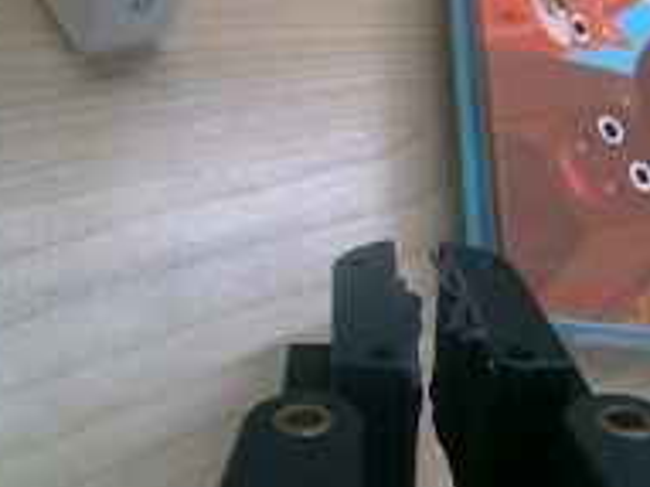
Which has the larger distance to the camera, the spot at 114,297 or the spot at 648,481?
=> The spot at 114,297 is the more distant one.
Which has the larger distance to the camera, the spot at 505,349 or the spot at 532,253?
=> The spot at 532,253 is the more distant one.
Depth reading at the spot at 542,199 in cm? Roughly is fine.
=> I'd say 12 cm.
